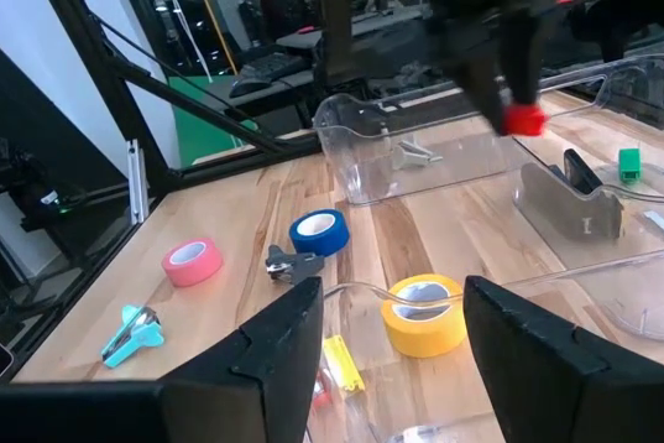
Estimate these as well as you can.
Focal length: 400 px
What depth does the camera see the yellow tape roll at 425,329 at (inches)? That's 10.5 in.
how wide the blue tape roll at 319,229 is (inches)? I'd put it at 2.3 in.
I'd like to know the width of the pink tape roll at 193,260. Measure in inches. Looks like 2.3 in.
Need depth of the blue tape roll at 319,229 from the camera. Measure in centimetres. That's 44.2 cm.
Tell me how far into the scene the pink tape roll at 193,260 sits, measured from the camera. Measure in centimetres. Estimated at 43.0 cm.
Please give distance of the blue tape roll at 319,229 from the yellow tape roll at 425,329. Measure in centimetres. It's about 20.6 cm.
